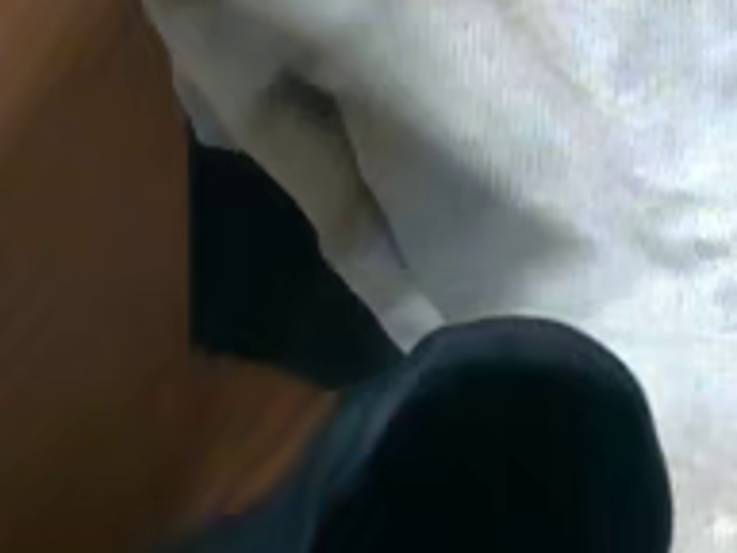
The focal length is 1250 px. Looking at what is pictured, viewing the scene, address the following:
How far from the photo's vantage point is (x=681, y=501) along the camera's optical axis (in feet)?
0.722

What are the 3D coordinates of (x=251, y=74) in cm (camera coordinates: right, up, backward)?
(-2.1, 3.5, -21.6)

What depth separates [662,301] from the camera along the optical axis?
8.18 inches

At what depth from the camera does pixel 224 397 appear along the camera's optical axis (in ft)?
0.799

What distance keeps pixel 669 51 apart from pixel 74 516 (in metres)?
0.145

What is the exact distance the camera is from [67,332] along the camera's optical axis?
246 millimetres

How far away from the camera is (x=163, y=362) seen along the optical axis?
0.244 meters

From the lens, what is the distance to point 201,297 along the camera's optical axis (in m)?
0.241

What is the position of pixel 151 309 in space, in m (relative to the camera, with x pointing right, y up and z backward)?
(-0.043, -0.007, -0.244)

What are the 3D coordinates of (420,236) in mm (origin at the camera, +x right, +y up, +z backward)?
(8, 6, -212)

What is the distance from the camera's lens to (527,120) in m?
0.202

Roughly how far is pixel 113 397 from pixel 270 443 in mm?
33

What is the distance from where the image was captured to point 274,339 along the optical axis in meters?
0.239

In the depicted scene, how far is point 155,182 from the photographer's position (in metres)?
0.240
